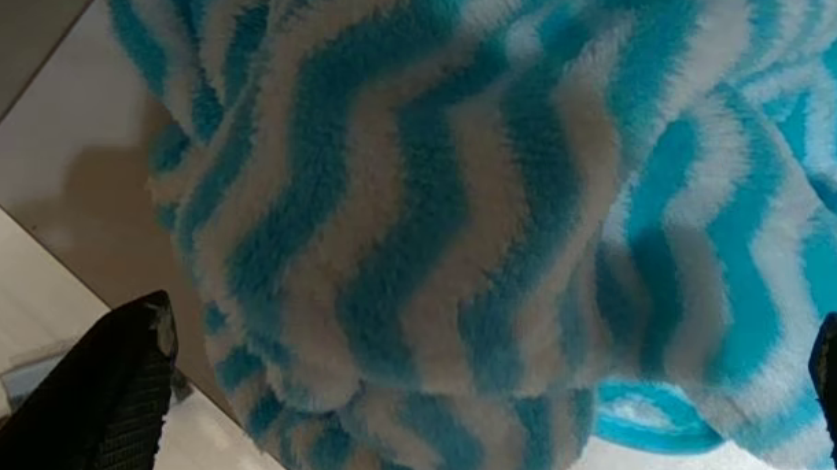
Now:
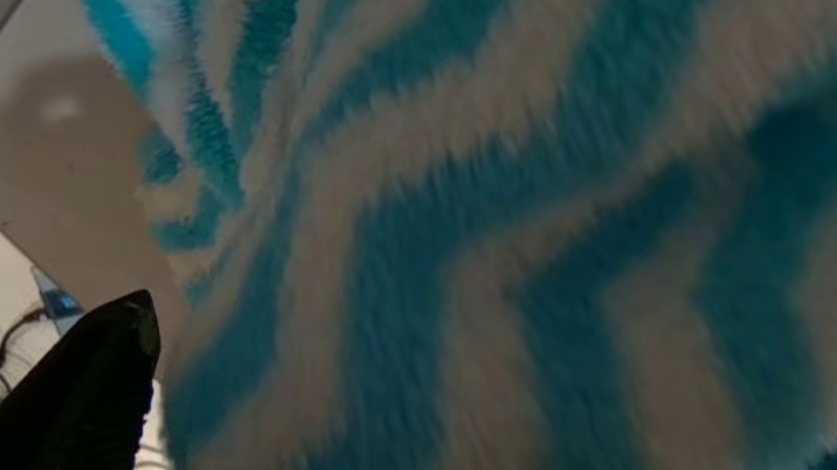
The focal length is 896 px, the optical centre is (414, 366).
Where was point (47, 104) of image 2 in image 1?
[70, 130]
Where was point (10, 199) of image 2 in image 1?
[37, 208]
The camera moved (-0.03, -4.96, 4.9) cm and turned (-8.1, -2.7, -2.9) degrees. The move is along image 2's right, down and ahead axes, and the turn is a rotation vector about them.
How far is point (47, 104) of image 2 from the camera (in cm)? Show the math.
In image 1: (70, 130)
Lens distortion: small
Without the rotation = (70, 130) rotated by (8.1, 2.7, 2.9) degrees = (118, -23)
Parallax in y = -23 - 104 = -127 px
Pixels from centre = -23 - 366 = -389 px
Depth = (focal length * move down - pixels from centre * move ahead) / parallax = (896 * (-4.96) - (-389) * 4.9) / (-127) = (-4444.16 - (-1906.1)) / (-127) = -2538.06 / (-127) = 20.0 cm
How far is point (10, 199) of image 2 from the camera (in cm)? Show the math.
In image 1: (37, 208)
Lens distortion: small
Without the rotation = (37, 208) rotated by (8.1, 2.7, 2.9) degrees = (85, 59)
Parallax in y = 59 - 199 = -140 px
Pixels from centre = 59 - 366 = -307 px
Depth = (focal length * move down - pixels from centre * move ahead) / parallax = (896 * (-4.96) - (-307) * 4.9) / (-140) = (-4444.16 - (-1504.3)) / (-140) = -2939.86 / (-140) = 21.0 cm
